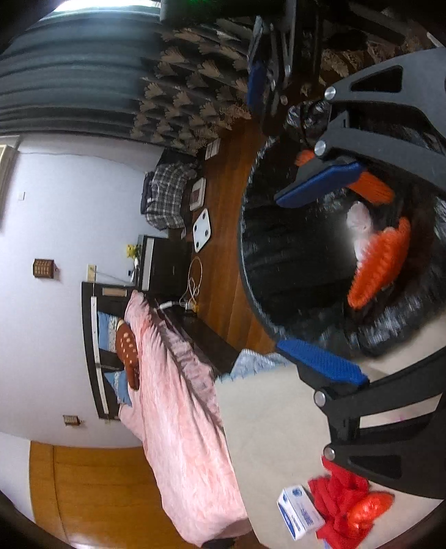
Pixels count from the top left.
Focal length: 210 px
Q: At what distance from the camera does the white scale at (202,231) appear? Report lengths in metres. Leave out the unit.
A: 1.72
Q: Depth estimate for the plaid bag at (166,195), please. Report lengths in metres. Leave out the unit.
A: 1.80
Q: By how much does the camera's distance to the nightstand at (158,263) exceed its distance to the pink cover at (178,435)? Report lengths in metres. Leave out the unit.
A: 1.16
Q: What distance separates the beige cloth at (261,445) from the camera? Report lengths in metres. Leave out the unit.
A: 0.28
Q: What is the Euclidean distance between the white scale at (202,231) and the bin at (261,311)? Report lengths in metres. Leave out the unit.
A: 1.50
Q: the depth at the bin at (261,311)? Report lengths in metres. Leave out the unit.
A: 0.30
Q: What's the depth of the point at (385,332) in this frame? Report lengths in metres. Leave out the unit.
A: 0.13
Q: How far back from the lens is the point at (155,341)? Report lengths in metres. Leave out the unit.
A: 1.16
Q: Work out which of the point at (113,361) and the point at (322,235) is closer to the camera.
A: point at (322,235)
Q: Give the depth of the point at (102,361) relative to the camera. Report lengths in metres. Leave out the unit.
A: 1.93
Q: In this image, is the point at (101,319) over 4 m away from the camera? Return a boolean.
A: False
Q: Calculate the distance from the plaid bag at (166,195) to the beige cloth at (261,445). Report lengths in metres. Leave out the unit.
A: 1.93
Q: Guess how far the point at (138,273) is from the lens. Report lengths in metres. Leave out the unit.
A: 1.74
